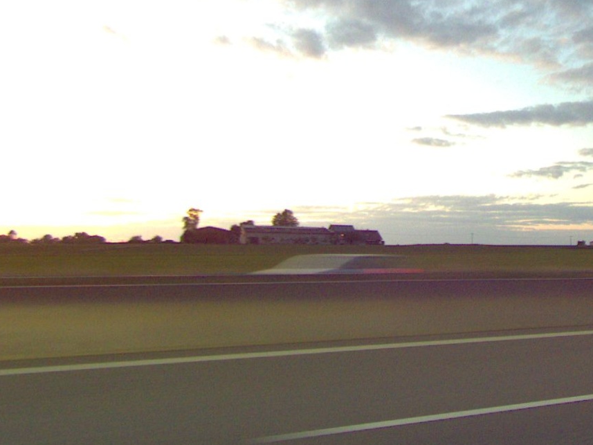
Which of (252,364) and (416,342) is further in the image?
(416,342)

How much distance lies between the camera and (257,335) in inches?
376

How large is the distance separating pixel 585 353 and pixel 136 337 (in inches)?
227

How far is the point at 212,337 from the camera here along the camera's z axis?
938 centimetres

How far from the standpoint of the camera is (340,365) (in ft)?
26.1

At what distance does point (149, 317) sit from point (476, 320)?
490 centimetres

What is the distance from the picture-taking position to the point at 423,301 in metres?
10.5

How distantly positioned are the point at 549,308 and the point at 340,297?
3886mm

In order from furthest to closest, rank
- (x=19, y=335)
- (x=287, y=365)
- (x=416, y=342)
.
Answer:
1. (x=416, y=342)
2. (x=19, y=335)
3. (x=287, y=365)

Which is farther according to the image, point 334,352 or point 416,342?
point 416,342

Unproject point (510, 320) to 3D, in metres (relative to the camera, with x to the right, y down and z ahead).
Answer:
(3.52, 1.56, 10.86)

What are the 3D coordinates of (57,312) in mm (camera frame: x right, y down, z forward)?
(-2781, 1047, 8979)

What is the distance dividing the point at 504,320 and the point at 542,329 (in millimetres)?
660

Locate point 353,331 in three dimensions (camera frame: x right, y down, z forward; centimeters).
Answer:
(84, 152, 998)

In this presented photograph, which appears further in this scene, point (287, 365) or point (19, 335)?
point (19, 335)

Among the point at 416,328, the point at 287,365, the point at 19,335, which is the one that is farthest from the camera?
the point at 416,328

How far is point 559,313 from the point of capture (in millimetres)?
11257

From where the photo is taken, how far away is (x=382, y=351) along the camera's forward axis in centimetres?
881

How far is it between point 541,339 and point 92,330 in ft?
19.8

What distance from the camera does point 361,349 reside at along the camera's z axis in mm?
9157

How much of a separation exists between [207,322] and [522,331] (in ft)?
16.0

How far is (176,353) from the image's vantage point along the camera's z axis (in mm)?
8987

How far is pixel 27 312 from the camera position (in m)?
8.89
